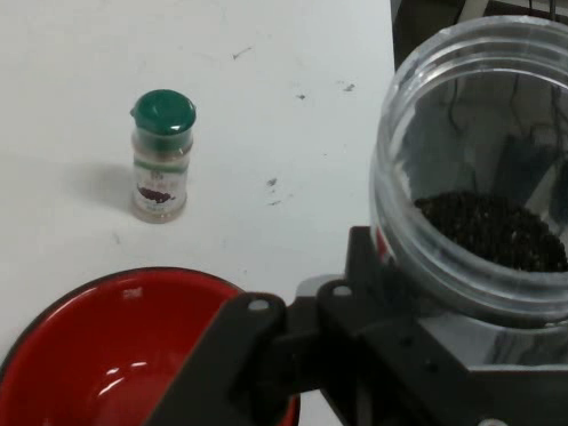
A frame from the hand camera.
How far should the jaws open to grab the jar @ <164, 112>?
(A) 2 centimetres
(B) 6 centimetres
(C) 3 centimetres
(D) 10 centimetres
C
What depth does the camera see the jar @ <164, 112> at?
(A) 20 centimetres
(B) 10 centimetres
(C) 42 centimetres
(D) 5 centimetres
C
